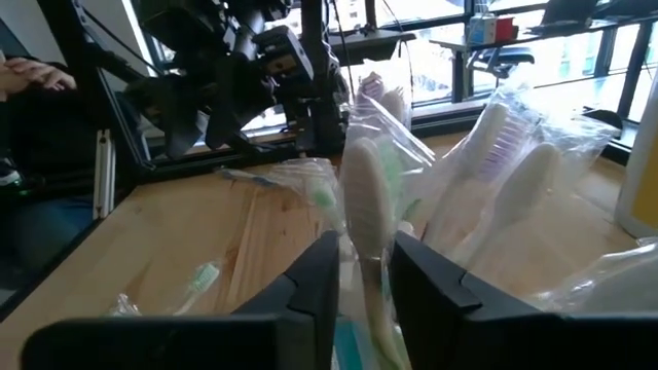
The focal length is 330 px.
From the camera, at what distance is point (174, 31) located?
0.937ft

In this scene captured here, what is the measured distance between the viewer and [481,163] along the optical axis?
4.64 inches

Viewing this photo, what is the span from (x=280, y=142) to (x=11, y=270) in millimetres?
540

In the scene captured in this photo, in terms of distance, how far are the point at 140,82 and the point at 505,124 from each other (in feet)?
1.073

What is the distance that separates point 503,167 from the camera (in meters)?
0.117

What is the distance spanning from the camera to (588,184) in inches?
15.76

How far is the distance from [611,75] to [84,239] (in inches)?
159.72

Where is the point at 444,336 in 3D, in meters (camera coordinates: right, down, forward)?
(0.021, 0.029, 0.064)

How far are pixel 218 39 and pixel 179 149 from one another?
0.107 m

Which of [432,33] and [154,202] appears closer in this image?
[154,202]

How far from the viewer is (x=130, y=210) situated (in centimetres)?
50.8

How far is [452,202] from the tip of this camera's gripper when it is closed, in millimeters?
39

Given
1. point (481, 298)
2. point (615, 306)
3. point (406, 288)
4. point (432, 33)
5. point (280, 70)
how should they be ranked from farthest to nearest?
point (432, 33) > point (280, 70) > point (615, 306) > point (406, 288) > point (481, 298)

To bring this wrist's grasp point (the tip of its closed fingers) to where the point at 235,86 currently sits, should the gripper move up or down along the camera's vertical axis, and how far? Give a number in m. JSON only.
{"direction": "up", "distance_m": 0.102}

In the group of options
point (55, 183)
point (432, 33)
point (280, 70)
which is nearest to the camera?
point (280, 70)

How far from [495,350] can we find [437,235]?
8.4cm

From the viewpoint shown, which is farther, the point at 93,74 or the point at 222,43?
the point at 93,74

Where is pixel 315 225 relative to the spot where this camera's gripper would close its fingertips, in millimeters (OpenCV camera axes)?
(-35, 31, 294)

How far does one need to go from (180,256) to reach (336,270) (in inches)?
13.79

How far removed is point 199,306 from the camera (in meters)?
0.307

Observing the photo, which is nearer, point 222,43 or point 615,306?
point 615,306

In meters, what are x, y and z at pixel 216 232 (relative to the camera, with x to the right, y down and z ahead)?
(-0.150, 0.060, 0.418)

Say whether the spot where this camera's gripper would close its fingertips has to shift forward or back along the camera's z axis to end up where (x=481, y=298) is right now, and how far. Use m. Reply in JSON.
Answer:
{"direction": "back", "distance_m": 0.046}

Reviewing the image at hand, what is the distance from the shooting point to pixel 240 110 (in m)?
0.288

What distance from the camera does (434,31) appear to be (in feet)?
10.483

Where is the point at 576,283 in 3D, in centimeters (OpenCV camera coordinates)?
(19.6, 8.0, 26.9)

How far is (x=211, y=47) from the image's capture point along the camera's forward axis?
0.306 meters
